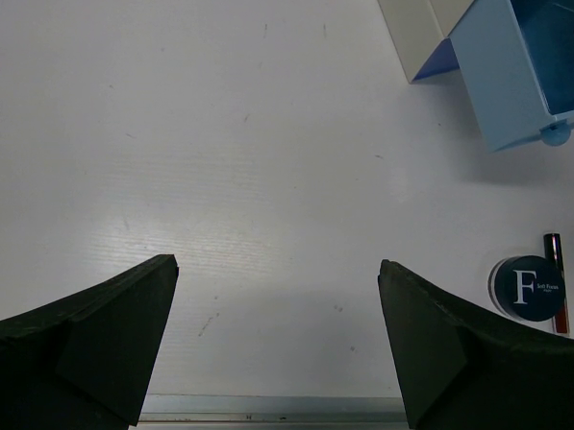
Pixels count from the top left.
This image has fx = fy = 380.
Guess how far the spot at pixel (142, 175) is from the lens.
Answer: About 14.6 inches.
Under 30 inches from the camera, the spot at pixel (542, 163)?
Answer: Yep.
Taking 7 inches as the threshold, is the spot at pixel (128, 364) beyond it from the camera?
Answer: Nope.
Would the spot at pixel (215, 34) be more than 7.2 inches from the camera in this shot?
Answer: Yep.
